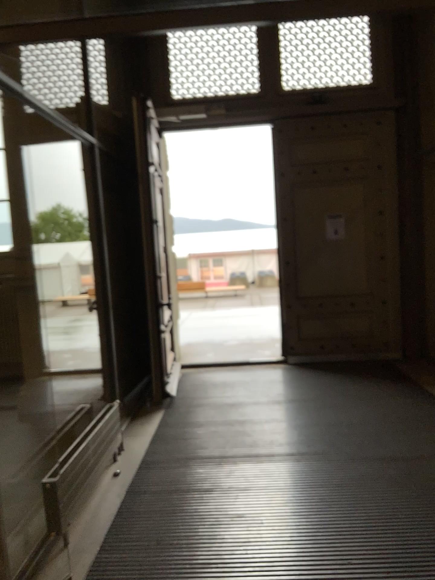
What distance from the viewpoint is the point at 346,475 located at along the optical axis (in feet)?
9.94

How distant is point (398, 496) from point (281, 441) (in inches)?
39.1

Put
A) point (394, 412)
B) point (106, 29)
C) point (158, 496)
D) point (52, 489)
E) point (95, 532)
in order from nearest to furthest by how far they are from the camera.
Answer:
point (106, 29) < point (52, 489) < point (95, 532) < point (158, 496) < point (394, 412)

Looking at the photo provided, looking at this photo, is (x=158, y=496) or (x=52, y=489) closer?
(x=52, y=489)

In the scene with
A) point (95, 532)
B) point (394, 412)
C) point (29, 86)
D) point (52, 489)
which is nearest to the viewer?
point (52, 489)

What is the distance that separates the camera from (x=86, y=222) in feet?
15.1

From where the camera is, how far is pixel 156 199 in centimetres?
448

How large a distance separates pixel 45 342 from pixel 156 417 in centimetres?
130

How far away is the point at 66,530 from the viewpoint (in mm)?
2523

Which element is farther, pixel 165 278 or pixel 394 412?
pixel 165 278

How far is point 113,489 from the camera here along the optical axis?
10.0 ft

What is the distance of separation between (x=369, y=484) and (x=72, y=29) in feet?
9.17

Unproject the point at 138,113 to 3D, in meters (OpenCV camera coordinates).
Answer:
(-0.72, -1.57, 4.38)

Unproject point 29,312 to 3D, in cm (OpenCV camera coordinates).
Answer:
(-176, 23, 455)

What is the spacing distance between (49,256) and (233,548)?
3115 millimetres

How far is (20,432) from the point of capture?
4039mm

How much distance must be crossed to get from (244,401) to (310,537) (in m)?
2.10

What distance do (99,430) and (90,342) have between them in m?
1.66

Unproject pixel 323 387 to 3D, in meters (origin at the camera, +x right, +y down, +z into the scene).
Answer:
(1.04, 0.98, 4.83)

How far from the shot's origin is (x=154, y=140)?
175 inches

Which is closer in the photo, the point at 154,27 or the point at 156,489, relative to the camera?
the point at 154,27

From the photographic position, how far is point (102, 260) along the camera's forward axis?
172 inches

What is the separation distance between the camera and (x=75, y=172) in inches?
180
